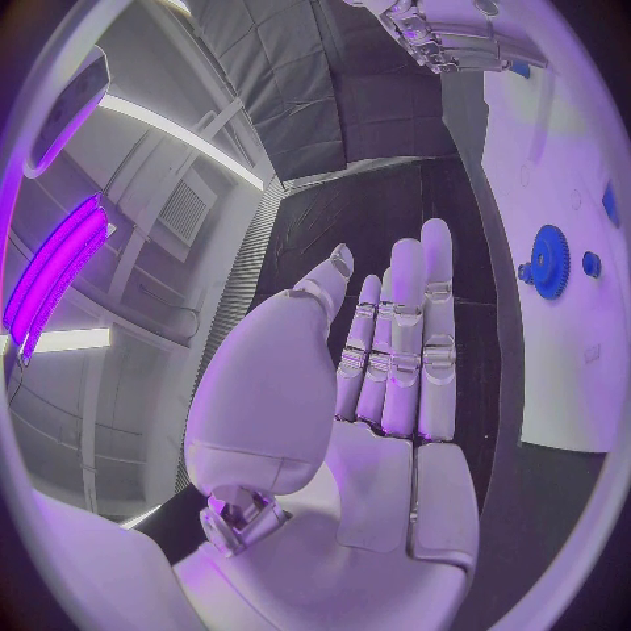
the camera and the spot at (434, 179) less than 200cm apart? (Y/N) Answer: Y
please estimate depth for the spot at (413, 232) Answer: 78.7cm
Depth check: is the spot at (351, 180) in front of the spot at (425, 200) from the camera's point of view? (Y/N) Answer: N
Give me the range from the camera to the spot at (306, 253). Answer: 104.2cm
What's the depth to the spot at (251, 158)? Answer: 201.0cm
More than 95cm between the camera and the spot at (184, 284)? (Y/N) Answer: Y
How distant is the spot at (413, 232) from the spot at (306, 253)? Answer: 60.6cm
